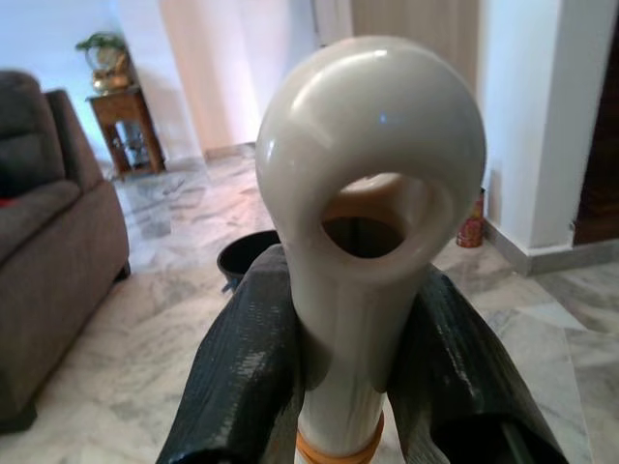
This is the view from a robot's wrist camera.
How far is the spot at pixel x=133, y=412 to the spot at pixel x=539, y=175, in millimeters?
Somewhere around 1327 mm.

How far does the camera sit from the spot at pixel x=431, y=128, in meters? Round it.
I'd say 0.07 m.

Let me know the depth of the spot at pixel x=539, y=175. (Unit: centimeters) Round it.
The depth is 115 cm.

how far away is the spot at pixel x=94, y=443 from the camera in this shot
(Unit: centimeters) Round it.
101 cm from the camera.

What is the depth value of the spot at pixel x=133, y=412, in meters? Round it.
1.08 m, roughly.

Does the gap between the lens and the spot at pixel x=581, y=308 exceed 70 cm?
Yes.

